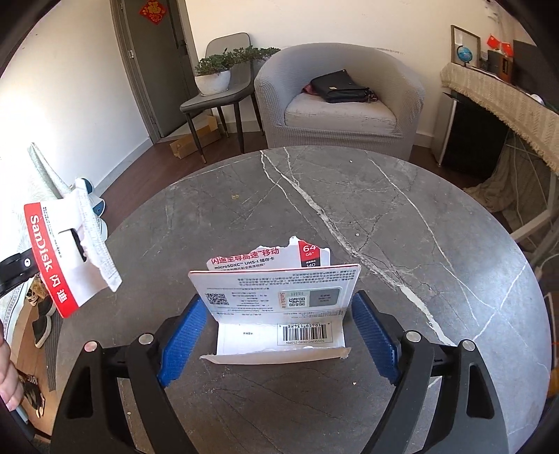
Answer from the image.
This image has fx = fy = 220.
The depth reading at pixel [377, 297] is 12 centimeters.
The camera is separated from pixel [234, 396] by 9 centimeters.
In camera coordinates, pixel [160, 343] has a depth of 7 centimeters.
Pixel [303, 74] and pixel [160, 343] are 128 centimeters apart.
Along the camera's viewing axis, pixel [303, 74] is 93 centimeters out.
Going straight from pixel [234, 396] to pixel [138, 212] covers 21 centimeters.
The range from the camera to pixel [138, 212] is 21 centimeters.
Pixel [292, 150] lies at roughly 24 centimeters from the camera.
